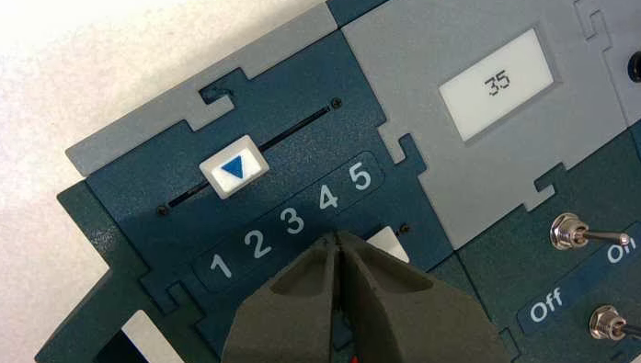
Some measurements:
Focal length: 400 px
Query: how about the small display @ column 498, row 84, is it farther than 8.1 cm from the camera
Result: yes
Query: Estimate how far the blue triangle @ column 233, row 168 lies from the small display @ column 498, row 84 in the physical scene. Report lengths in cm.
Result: Around 11.4 cm.
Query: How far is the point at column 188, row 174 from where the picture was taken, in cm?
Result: Somewhere near 13.4 cm.
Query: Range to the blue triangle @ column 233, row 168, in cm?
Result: It's roughly 12.2 cm from the lens.
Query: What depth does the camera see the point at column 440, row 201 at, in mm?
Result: Roughly 163 mm from the viewpoint.
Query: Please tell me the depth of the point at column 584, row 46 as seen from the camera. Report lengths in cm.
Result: Its depth is about 17.1 cm.
